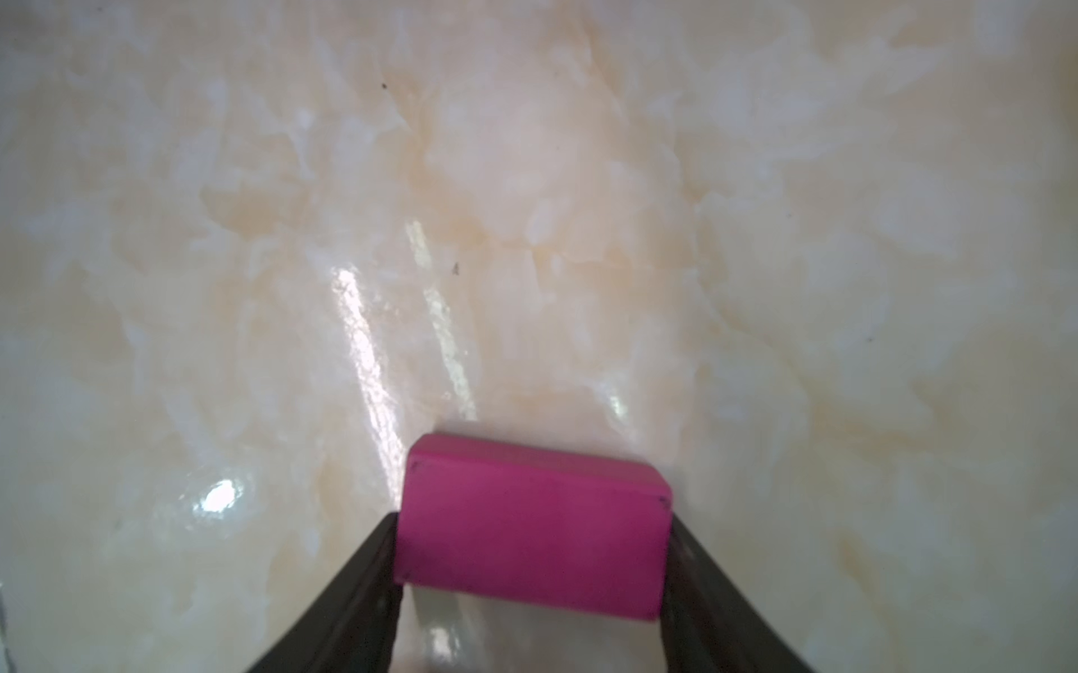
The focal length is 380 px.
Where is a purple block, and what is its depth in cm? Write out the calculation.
Pixel: (522, 524)
Opposite edges: (402, 506), (667, 545)
Apparent span = sqrt((667 - 402)**2 + (545 - 506)**2) = 268 px
Actual span ~ 5.9 cm
Depth = focal length * actual span / apparent span = 380 * 5.9 / 268 = 8.4 cm
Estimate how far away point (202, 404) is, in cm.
10.3
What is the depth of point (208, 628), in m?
0.100
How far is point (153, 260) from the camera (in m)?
0.105
